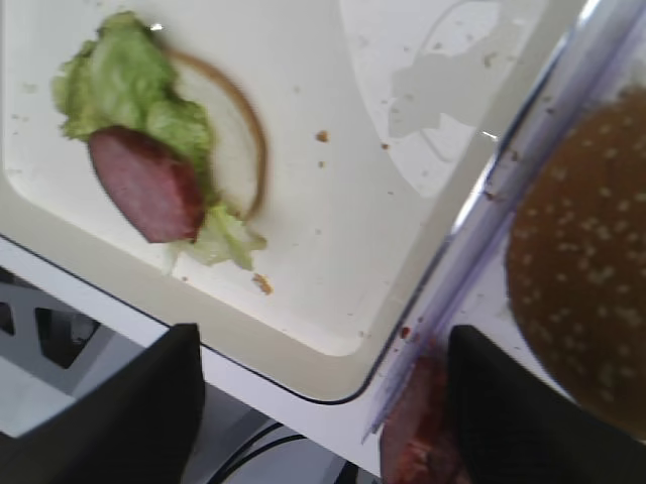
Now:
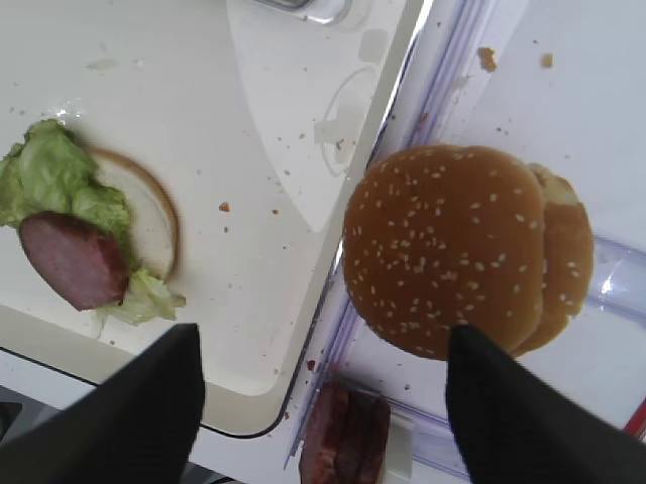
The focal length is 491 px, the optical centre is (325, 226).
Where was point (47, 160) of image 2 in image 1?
[121, 63]
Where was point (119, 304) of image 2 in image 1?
[192, 241]
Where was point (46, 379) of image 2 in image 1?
[116, 308]
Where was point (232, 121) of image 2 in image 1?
[343, 24]
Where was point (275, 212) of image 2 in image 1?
[384, 147]
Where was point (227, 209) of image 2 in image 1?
[325, 139]
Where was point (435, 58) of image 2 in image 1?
out of view
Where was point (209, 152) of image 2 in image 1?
[309, 65]
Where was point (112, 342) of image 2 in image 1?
[184, 278]
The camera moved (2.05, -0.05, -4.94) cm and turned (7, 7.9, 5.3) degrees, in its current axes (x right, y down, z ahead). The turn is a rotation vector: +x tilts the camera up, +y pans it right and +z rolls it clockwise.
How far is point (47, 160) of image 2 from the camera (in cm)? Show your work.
Match in image 1: (121, 63)
Lens distortion: small
Without the rotation = (121, 63) rotated by (-7, -7.9, -5.3) degrees = (32, 141)
Shift in y = 141 - 160 = -19 px
Pixels from centre = 141 - 226 = -85 px
Depth = (focal length × move down - pixels from centre × move ahead) / shift = (491 × (-0.05) - (-85) × (-4.94)) / (-19) = (-24.55 - 419.9) / (-19) = -444.45 / (-19) = 23.4 cm
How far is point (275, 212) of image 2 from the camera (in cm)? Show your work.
Match in image 1: (384, 147)
Lens distortion: small
Without the rotation = (384, 147) rotated by (-7, -7.9, -5.3) degrees = (311, 206)
Shift in x = 311 - 275 = 36 px
Pixels from centre = 311 - 325 = -14 px
Depth = (focal length × move right - pixels from centre × move ahead) / shift = (491 × 2.05 - (-14) × (-4.94)) / 36 = (1006.55 - 69.16) / 36 = 937.39 / 36 = 26.0 cm
